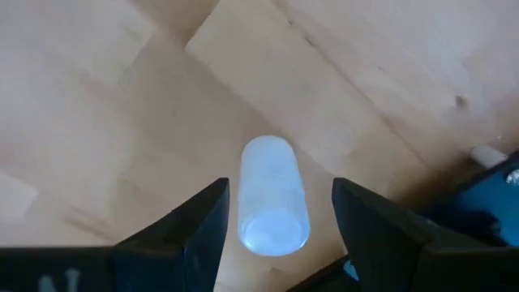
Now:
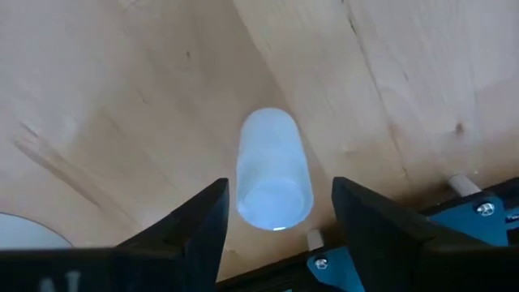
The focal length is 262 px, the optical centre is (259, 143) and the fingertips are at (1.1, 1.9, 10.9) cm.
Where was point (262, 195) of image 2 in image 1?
[262, 227]
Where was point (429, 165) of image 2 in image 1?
[442, 144]
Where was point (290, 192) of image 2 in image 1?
[287, 220]
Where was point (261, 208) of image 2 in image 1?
[264, 241]
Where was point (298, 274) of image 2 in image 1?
[337, 282]
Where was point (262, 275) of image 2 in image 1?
[310, 286]
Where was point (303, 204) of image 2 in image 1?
[301, 230]
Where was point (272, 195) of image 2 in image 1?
[271, 226]
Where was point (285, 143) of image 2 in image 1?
[276, 170]
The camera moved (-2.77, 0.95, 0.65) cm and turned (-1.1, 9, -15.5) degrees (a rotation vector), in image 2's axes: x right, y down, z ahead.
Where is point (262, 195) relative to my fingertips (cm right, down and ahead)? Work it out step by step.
In image 1: (262, 227)
Lens distortion: small
Corrected for the turn = (262, 227) rotated by (1.1, -9, 15.5) degrees = (199, 215)
Parallax in x = 199 − 262 = -63 px
Pixels from centre = 199 − 259 = -60 px
Depth = (focal length × move right − pixels from centre × move ahead) ÷ parallax = (262 × (-2.77) − (-60) × 0.65) ÷ (-63) = (-725.74 − (-39)) ÷ (-63) = -686.74 ÷ (-63) = 10.9 cm
Right of the camera = (x − centre x) × depth ÷ focal length = (262 − 259) × 10.9 ÷ 262 = 0.1 cm
Down from the camera = (y − centre y) × depth ÷ focal length = (195 − 143) × 10.9 ÷ 262 = 2.2 cm
Offset = (right, down, depth) − fingertips = (0.1, 2.2, 10.9) − (1.1, 1.9, 10.9) = (-1.0, 0.3, 0.0) cm
Between the fingers? yes
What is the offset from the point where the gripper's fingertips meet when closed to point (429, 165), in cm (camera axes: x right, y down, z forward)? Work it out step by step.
In image 1: (442, 144)
Lens distortion: small
Corrected for the turn = (442, 144) rotated by (1.1, -9, 15.5) degrees = (381, 178)
Parallax in x = 381 − 429 = -48 px
Pixels from centre = 381 − 259 = 122 px
Depth = (focal length × move right − pixels from centre × move ahead) ÷ parallax = (262 × (-2.77) − 122 × 0.65) ÷ (-48) = (-725.74 − 79.3) ÷ (-48) = -805.04 ÷ (-48) = 16.8 cm
Right of the camera = (x − centre x) × depth ÷ focal length = (429 − 259) × 16.8 ÷ 262 = 10.9 cm
Down from the camera = (y − centre y) × depth ÷ focal length = (165 − 143) × 16.8 ÷ 262 = 1.4 cm
Offset = (right, down, depth) − fingertips = (10.9, 1.4, 16.8) − (1.1, 1.9, 10.9) = (9.8, -0.5, 5.9) cm
Between the fingers? no
